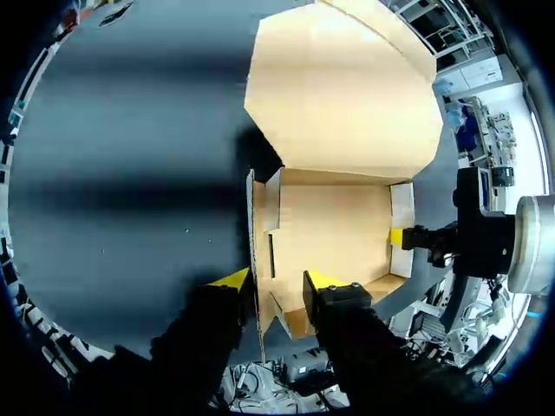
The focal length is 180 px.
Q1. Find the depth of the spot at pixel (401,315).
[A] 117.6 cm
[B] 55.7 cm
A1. [A] 117.6 cm

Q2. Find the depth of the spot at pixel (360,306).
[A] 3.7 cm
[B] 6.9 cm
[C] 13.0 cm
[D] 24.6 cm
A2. [B] 6.9 cm

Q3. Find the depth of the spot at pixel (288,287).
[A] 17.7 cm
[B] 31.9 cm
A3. [A] 17.7 cm

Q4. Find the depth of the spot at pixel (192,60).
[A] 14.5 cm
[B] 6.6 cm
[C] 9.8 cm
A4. [A] 14.5 cm

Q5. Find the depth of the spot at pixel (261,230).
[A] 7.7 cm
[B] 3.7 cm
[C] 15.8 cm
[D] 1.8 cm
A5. [C] 15.8 cm

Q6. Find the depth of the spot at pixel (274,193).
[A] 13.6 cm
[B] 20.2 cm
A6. [A] 13.6 cm

